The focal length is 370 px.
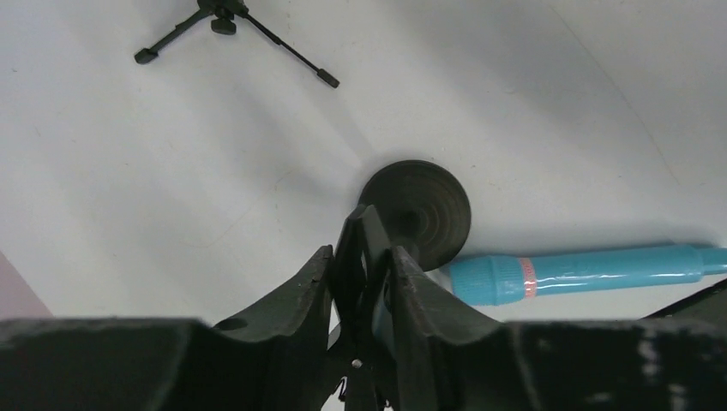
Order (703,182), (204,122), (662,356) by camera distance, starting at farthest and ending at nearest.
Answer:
(204,122), (703,182), (662,356)

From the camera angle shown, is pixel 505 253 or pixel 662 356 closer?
pixel 662 356

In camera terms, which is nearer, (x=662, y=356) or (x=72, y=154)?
(x=662, y=356)

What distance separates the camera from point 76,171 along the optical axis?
42.9cm

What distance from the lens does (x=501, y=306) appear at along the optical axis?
366mm

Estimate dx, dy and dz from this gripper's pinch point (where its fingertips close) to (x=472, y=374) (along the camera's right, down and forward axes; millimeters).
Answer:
(14, 1, -105)

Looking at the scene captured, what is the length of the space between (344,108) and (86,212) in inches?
13.42

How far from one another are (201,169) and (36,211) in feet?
0.788

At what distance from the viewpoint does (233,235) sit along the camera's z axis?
0.406m

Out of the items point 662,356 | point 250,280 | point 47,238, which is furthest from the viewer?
point 47,238

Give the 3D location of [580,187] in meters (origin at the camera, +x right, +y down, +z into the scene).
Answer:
(0.193, -0.016, 0.330)

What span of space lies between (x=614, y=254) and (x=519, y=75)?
0.176 meters

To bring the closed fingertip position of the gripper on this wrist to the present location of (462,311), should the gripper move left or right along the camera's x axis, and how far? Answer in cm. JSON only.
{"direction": "right", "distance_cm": 2.3}

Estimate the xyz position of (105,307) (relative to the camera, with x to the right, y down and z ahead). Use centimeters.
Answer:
(-33.0, 12.9, 46.2)

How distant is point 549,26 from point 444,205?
0.176m

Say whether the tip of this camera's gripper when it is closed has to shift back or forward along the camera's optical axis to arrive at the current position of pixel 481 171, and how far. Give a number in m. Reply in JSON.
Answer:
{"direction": "forward", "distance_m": 0.194}

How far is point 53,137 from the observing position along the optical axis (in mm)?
425

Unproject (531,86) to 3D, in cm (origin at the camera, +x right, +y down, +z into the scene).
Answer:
(14.5, -10.5, 32.1)

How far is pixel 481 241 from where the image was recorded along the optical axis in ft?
1.169

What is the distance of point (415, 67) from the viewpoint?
0.336 m

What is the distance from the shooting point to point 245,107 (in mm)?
374

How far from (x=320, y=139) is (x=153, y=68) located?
19.6cm

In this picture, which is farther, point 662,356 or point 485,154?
point 485,154

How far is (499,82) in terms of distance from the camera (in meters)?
0.325

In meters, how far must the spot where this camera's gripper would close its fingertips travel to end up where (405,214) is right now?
0.203

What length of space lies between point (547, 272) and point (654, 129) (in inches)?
5.94

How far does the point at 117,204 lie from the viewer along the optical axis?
427mm
